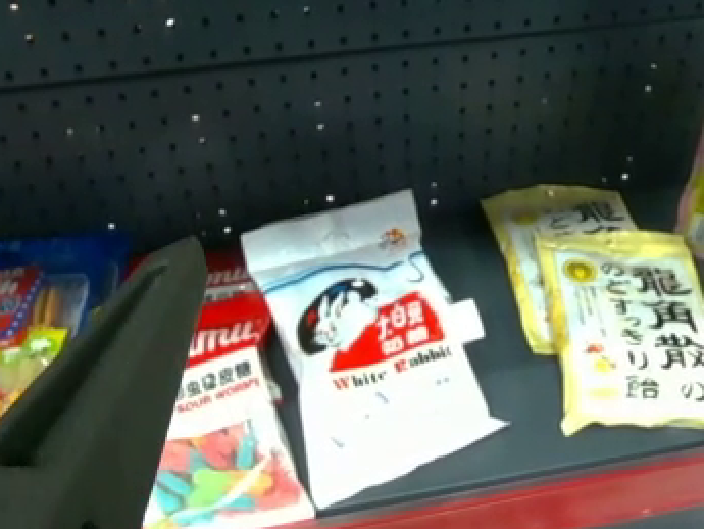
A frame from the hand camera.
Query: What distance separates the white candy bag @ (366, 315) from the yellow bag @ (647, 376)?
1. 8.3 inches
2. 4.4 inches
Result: 1
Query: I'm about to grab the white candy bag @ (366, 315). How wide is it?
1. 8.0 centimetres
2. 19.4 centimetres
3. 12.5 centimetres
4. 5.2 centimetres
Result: 3
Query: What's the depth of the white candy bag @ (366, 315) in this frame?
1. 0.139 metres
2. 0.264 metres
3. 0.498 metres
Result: 3
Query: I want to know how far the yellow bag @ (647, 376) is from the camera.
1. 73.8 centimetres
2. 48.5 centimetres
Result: 2
